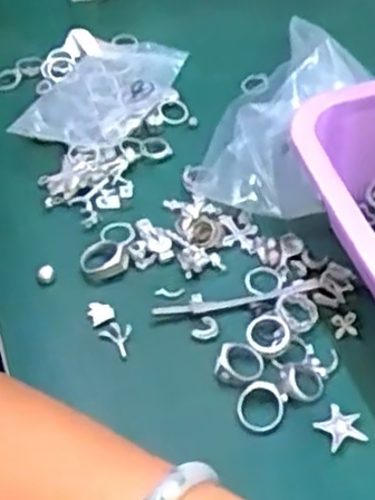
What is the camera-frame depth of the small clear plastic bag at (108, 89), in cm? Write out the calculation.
Edge pixels: (8, 130), (187, 54)
Real span parallel to the image plane ≈ 13.7 cm
Apparent span = sqrt((187 - 8)^2 + (130 - 54)^2) = 194 px
Focal length ≈ 800 px
Distance from the camera = focal length * real span / apparent span = 800 * 13.7 / 194 = 56.5 cm
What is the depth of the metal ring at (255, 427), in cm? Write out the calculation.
Edge pixels: (260, 380), (260, 434)
Real span parallel to the image plane ≈ 2.8 cm
Apparent span = 434 - 380 = 54 px
Distance from the camera = focal length * real span / apparent span = 800 * 2.8 / 54 = 41.5 cm
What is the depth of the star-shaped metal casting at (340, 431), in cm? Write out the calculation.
Edge pixels: (316, 430), (360, 414)
Real span parallel to the image plane ≈ 2.4 cm
Apparent span = sqrt((360 - 316)^2 + (430 - 414)^2) = 47 px
Distance from the camera = focal length * real span / apparent span = 800 * 2.4 / 47 = 40.9 cm
